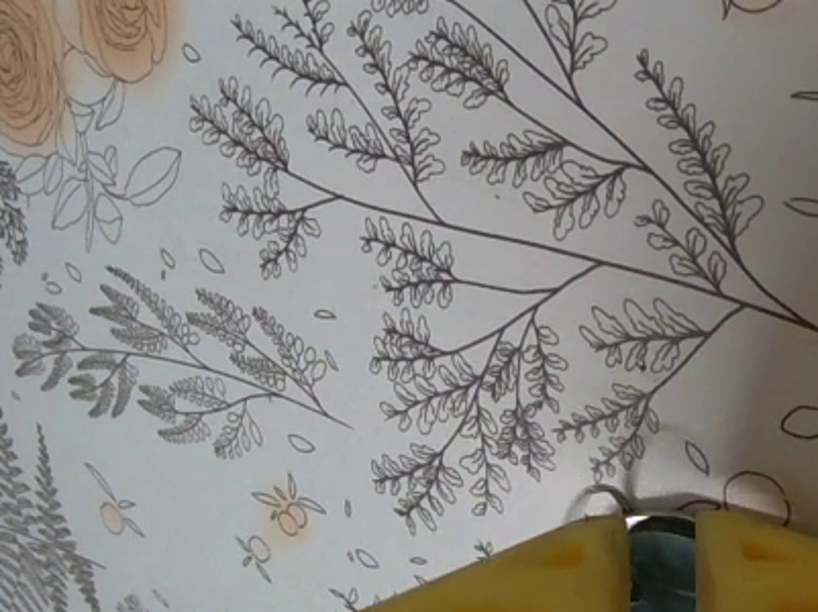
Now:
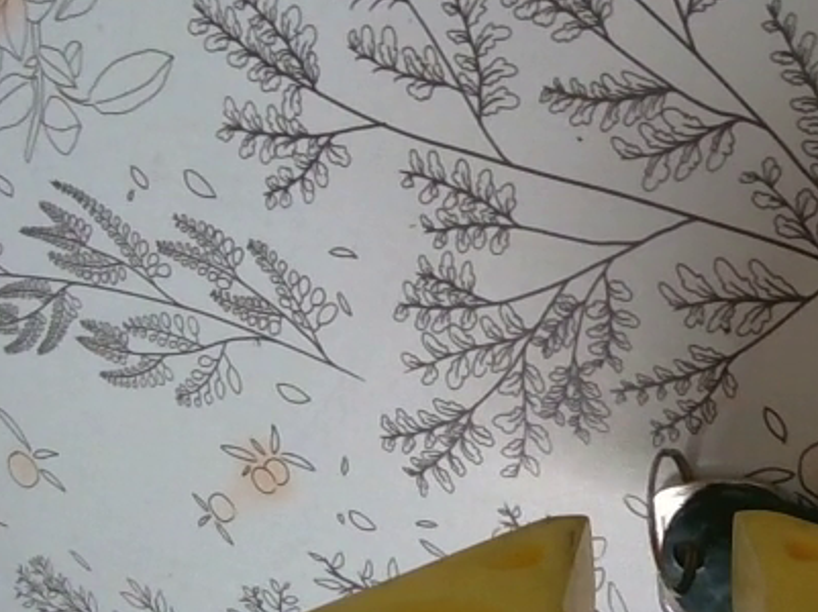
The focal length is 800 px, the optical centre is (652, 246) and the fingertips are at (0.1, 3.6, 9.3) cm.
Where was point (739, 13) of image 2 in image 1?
[614, 66]
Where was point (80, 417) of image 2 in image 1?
[147, 471]
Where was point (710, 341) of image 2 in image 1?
[630, 379]
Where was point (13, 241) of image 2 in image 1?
[85, 320]
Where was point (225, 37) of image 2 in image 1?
[216, 131]
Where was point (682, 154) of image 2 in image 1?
[583, 203]
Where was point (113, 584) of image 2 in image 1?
out of view
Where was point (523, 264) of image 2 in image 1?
[465, 315]
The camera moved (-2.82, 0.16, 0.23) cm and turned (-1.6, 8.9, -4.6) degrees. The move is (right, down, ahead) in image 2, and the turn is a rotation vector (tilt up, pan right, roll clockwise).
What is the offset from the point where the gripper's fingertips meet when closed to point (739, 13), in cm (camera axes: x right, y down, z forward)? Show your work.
Match in image 1: (614, 66)
Lens distortion: small
With the camera's turn undone = (614, 66) rotated by (1.6, -8.9, 4.6) degrees = (503, 31)
Parallax in x = 503 − 739 = -236 px
Pixels from centre = 503 − 652 = -149 px
Depth = (focal length × move right − pixels from centre × move ahead) ÷ parallax = (800 × (-2.82) − (-149) × 0.23) ÷ (-236) = (-2256 − (-34.27)) ÷ (-236) = -2221.73 ÷ (-236) = 9.4 cm
Right of the camera = (x − centre x) × depth ÷ focal length = (739 − 652) × 9.4 ÷ 800 = 1.0 cm
Down from the camera = (y − centre y) × depth ÷ focal length = (13 − 246) × 9.4 ÷ 800 = -2.7 cm
Offset = (right, down, depth) − fingertips = (1.0, -2.7, 9.4) − (0.1, 3.6, 9.3) = (0.9, -6.3, 0.1) cm
Between the fingers? no
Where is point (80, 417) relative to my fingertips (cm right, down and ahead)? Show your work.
Match in image 1: (147, 471)
Lens distortion: small
With the camera's turn undone = (147, 471) rotated by (1.6, -8.9, 4.6) degrees = (-61, 422)
Parallax in x = -61 − 80 = -141 px
Pixels from centre = -61 − 652 = -713 px
Depth = (focal length × move right − pixels from centre × move ahead) ÷ parallax = (800 × (-2.82) − (-713) × 0.23) ÷ (-141) = (-2256 − (-163.99)) ÷ (-141) = -2092.01 ÷ (-141) = 14.8 cm
Right of the camera = (x − centre x) × depth ÷ focal length = (80 − 652) × 14.8 ÷ 800 = -10.6 cm
Down from the camera = (y − centre y) × depth ÷ focal length = (417 − 246) × 14.8 ÷ 800 = 3.2 cm
Offset = (right, down, depth) − fingertips = (-10.6, 3.2, 14.8) − (0.1, 3.6, 9.3) = (-10.7, -0.4, 5.5) cm
Between the fingers? no
